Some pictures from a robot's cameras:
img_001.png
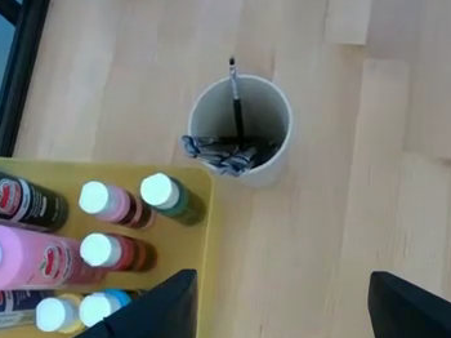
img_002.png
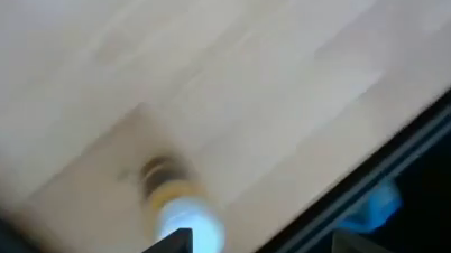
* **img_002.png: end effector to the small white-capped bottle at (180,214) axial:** 0.047 m.
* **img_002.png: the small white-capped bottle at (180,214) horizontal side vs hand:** Left.
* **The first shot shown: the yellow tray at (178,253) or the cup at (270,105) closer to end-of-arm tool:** The cup.
